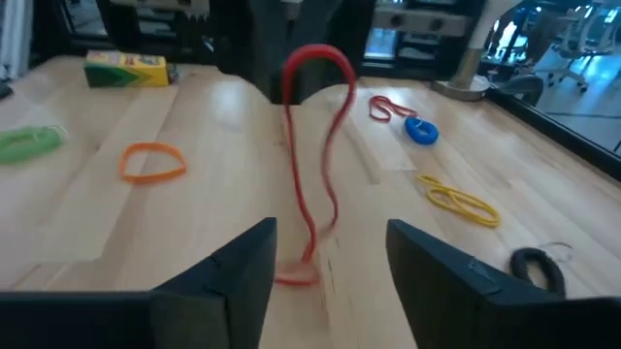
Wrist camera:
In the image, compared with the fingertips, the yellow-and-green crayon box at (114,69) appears higher.
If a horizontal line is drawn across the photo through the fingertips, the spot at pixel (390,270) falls below it.
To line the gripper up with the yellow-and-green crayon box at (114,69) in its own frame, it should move 0.263 metres to the left and 0.044 metres up.
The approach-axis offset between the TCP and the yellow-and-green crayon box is 0.331 metres.
